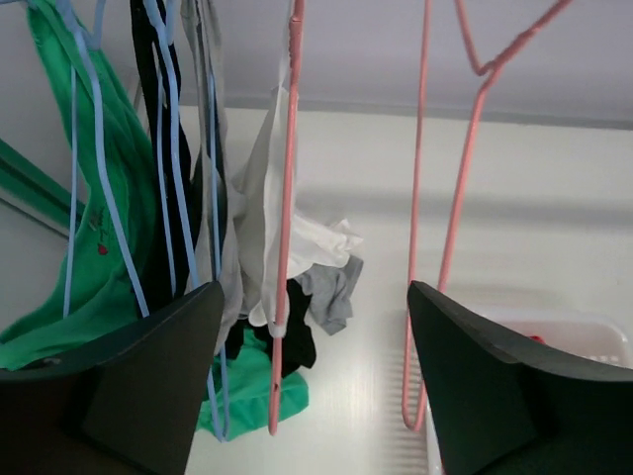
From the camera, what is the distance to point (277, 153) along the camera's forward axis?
14.88 inches

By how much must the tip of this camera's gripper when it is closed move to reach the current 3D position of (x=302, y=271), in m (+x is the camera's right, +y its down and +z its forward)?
(-0.021, 0.020, 0.371)

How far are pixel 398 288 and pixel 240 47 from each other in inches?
17.18

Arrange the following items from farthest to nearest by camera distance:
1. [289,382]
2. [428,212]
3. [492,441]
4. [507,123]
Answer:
[507,123] → [428,212] → [289,382] → [492,441]

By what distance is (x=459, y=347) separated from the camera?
9.5 centimetres

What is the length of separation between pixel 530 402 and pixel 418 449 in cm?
52.7

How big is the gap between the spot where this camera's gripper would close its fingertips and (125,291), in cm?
25.8

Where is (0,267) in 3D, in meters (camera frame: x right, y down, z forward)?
(-0.388, 0.029, 0.467)

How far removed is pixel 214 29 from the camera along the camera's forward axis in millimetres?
302

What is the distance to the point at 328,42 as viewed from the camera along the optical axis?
1.885ft

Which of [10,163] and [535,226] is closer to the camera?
[10,163]

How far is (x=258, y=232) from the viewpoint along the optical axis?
0.384 metres

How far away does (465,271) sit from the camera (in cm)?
60.3

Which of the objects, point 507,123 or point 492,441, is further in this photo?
point 507,123

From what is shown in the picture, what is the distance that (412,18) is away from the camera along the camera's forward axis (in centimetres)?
53.3

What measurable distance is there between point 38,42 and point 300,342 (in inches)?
15.51

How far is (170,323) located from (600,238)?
0.738 meters

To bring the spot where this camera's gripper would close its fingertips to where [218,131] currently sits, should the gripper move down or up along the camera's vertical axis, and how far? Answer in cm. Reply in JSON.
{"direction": "up", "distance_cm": 11.3}

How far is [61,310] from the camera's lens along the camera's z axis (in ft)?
0.894

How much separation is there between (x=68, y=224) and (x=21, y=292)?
0.173 m

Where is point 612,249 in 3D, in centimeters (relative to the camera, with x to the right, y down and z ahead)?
(48.3, 1.0, 63.1)

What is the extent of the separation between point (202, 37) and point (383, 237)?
1.298 feet

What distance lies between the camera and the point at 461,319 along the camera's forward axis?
0.335ft

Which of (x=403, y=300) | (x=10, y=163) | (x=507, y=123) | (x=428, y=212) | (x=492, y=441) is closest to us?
(x=492, y=441)

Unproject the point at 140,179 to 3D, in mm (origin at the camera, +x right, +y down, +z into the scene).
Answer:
(-195, -70, 423)

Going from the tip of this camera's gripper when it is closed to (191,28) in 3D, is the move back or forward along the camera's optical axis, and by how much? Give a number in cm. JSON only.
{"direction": "forward", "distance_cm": 14.3}
